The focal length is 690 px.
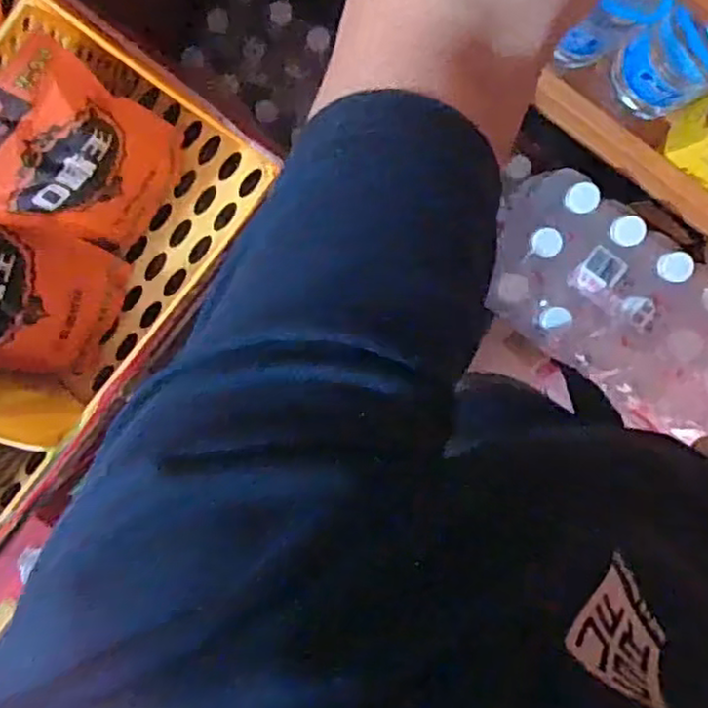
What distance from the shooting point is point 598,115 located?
0.746m

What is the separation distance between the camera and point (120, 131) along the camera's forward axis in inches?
20.67

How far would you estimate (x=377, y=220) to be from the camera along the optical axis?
0.219 metres

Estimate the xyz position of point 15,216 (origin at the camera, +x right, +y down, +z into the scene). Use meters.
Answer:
(-0.268, -0.111, 0.528)

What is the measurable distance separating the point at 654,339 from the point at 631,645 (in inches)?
23.55

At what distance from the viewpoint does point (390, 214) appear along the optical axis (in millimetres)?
219

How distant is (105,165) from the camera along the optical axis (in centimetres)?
52.6

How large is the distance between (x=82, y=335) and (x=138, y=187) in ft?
0.499

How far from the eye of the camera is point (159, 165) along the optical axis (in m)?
0.588

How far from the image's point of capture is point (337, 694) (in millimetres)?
159

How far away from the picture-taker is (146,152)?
1.862 feet

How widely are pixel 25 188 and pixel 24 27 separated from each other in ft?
0.391

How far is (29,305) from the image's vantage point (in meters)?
0.586

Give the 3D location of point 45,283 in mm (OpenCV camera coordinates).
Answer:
(-269, -64, 588)

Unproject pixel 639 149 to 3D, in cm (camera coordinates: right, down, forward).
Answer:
(30.8, -22.6, 74.6)

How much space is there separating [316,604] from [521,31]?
0.190 meters
